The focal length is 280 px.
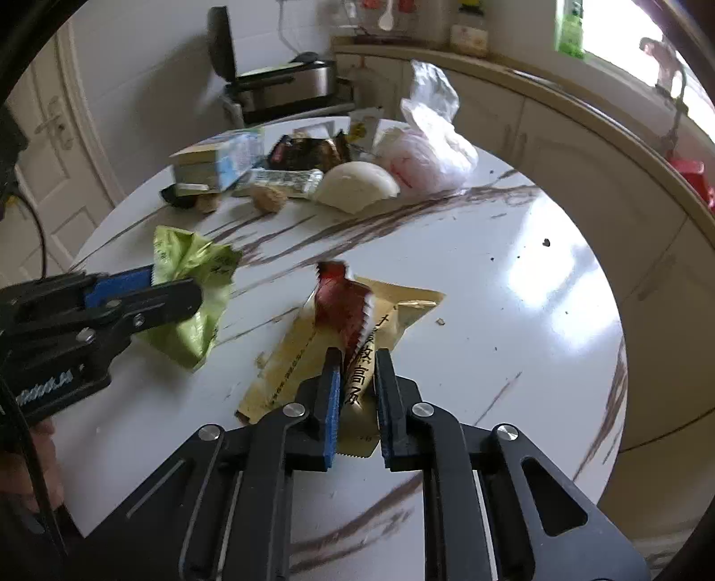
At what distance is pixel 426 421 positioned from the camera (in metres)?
0.07

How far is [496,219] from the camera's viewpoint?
219 millimetres

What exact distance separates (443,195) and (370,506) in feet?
0.81

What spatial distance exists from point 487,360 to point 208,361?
6.64 inches

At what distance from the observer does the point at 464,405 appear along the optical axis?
0.430 ft

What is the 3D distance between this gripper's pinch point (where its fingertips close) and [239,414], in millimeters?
72

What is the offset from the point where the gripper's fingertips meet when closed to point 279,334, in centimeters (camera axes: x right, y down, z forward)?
(-4.6, -1.0, 3.0)

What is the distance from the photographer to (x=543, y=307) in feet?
0.54

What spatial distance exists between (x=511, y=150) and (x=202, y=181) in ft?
2.24

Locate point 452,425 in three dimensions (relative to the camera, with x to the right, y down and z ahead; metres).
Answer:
(0.028, 0.039, 0.069)

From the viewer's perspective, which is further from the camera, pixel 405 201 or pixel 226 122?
pixel 226 122

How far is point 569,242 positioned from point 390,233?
181 mm

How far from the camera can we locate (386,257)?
193 millimetres

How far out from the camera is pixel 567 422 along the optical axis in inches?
4.55

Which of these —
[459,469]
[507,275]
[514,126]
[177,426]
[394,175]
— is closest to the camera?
[459,469]

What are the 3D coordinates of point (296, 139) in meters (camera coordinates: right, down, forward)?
(-0.064, -0.167, 0.267)

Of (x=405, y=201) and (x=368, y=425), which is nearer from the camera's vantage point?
(x=368, y=425)

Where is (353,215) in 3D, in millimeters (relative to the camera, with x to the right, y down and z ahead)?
(-1, -62, 221)

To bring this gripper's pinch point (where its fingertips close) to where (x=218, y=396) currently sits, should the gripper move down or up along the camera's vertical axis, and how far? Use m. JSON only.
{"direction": "down", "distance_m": 0.025}

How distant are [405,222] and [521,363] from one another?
0.14m

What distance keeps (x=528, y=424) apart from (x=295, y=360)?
5.38 inches

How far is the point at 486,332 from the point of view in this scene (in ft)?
0.51

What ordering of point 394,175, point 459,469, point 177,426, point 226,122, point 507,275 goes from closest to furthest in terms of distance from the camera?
point 459,469 < point 177,426 < point 507,275 < point 394,175 < point 226,122

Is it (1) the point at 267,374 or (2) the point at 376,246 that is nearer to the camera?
(1) the point at 267,374

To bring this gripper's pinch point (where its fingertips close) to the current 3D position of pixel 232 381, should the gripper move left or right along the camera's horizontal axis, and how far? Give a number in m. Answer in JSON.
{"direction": "left", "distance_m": 0.072}

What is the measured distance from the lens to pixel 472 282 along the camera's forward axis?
0.586ft

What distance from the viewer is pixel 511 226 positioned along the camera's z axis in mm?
214
